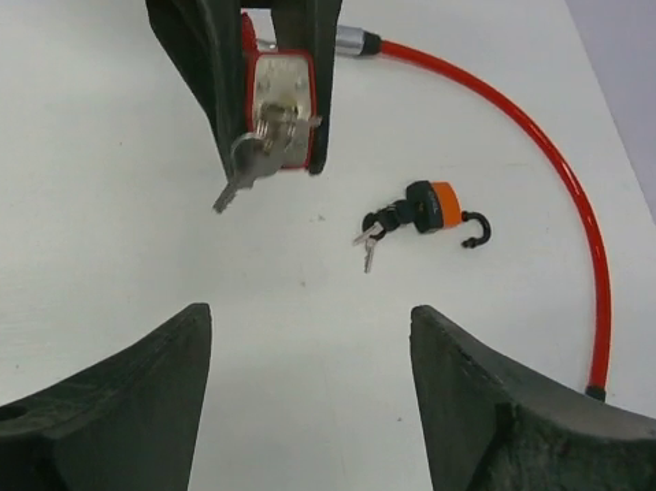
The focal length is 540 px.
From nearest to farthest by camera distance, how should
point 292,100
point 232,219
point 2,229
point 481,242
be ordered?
point 292,100 → point 2,229 → point 232,219 → point 481,242

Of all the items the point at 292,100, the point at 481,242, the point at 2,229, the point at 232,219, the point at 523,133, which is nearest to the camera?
the point at 292,100

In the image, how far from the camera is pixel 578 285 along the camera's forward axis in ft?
1.797

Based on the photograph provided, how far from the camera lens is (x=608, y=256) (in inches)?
22.94

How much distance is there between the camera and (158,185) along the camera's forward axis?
39.9 cm

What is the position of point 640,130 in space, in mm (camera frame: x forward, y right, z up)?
(644, 371, 137)

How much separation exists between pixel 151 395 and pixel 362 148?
41.7 cm

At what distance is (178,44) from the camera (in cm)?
18.6

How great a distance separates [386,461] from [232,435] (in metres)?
0.121

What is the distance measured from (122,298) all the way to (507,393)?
1.061ft

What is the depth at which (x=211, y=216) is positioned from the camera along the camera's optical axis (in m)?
0.408

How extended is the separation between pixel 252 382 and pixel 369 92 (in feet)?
0.973

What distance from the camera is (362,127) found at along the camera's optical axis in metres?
0.499

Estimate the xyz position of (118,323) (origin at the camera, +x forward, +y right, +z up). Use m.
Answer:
(0.355, -0.141, -0.053)

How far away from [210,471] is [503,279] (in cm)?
31.4

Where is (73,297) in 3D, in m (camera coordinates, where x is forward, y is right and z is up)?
(0.349, -0.169, -0.035)

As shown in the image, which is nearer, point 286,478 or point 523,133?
point 286,478

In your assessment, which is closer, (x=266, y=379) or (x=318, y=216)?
(x=266, y=379)

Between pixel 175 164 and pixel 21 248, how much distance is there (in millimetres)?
125

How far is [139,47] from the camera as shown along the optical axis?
0.432 metres

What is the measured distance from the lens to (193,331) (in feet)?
0.419

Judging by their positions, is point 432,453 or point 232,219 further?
point 232,219

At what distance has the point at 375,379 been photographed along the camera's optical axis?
42.0 centimetres
